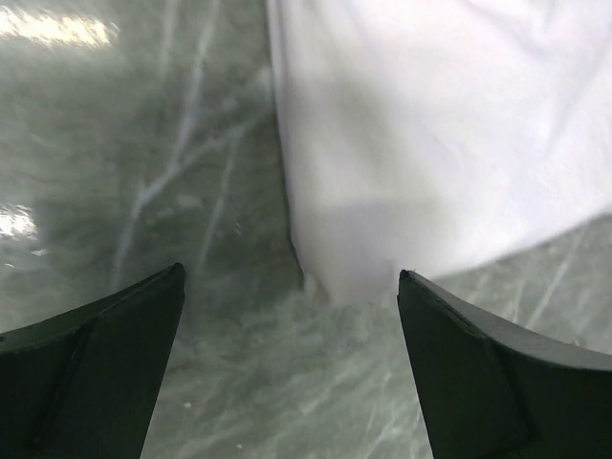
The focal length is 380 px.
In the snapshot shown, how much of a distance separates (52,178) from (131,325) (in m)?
0.06

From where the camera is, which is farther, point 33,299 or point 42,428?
point 33,299

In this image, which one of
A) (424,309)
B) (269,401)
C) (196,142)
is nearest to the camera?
(424,309)

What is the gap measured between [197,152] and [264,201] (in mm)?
34

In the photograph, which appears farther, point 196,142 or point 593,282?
point 593,282

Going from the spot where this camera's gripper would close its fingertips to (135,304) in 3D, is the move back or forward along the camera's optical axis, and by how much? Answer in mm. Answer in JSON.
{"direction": "back", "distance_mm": 42}

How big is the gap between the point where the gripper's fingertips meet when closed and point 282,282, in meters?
0.03

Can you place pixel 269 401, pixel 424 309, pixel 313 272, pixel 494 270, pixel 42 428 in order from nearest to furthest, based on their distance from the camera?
1. pixel 42 428
2. pixel 424 309
3. pixel 313 272
4. pixel 269 401
5. pixel 494 270

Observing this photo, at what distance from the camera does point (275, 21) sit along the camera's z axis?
13.7cm

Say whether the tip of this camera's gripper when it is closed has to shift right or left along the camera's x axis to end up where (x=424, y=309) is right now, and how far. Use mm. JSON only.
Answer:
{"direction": "right", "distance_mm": 43}

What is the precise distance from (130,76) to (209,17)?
1.33 inches

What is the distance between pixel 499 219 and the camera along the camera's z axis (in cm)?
19.3

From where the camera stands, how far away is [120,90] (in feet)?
0.41

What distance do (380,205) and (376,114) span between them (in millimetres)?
38

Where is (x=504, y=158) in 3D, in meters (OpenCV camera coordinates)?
(0.101, -0.037, 0.188)

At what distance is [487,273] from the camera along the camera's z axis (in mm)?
238

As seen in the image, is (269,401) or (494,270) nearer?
(269,401)

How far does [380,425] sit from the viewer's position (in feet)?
0.80

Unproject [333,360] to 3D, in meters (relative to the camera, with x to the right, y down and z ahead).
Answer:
(0.016, 0.070, 0.206)

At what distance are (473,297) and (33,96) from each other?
0.25 meters

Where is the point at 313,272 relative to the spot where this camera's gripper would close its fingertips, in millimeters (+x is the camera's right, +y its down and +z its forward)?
(10, 0, 19)

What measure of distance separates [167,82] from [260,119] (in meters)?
0.04

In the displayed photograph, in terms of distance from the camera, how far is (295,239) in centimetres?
16.7

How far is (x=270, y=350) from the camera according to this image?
18.5 centimetres

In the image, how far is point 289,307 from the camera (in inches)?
7.16

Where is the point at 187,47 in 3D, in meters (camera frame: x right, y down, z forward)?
(-0.040, -0.064, 0.128)

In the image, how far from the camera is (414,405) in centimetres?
25.2
